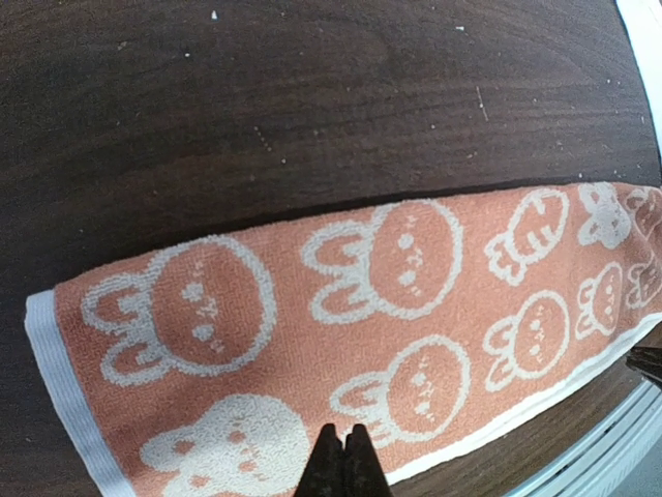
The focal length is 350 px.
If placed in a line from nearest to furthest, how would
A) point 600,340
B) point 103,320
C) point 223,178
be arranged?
point 103,320
point 223,178
point 600,340

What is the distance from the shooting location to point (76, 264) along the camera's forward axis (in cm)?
10.3

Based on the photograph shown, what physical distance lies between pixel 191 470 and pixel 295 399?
51mm

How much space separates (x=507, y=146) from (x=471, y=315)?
0.088m

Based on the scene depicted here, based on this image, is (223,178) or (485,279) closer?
(223,178)

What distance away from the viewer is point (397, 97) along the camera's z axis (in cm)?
13.9

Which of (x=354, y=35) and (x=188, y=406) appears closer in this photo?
(x=188, y=406)

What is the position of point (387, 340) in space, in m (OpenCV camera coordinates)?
(0.019, 0.032, 0.134)

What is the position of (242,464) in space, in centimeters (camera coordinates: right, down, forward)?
(-3.8, 8.0, 11.6)

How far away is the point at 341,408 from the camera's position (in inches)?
5.06

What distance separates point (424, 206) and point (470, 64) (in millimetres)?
86

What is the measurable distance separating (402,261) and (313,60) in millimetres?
89

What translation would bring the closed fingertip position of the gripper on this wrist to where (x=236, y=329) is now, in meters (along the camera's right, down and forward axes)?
(-0.036, -0.029, 0.019)

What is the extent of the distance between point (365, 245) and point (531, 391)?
133 mm

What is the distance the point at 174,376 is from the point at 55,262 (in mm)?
63

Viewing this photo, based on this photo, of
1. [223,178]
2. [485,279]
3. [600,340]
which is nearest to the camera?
[223,178]

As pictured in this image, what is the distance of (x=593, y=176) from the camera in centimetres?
18.6

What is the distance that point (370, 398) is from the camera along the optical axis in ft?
0.434

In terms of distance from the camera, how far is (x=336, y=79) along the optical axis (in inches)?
5.11

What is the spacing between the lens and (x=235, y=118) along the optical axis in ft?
0.390

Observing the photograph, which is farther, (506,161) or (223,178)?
(506,161)

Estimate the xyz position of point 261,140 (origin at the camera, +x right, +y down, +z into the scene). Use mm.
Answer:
(-29, -44, 122)

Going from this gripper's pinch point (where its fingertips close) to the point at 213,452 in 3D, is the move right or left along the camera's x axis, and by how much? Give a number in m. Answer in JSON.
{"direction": "left", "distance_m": 0.049}

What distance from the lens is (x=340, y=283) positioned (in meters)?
0.124

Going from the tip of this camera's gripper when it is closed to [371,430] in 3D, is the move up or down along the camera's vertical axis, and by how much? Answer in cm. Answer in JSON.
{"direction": "down", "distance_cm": 1.8}

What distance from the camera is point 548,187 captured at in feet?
0.506

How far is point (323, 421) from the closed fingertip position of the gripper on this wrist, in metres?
0.036
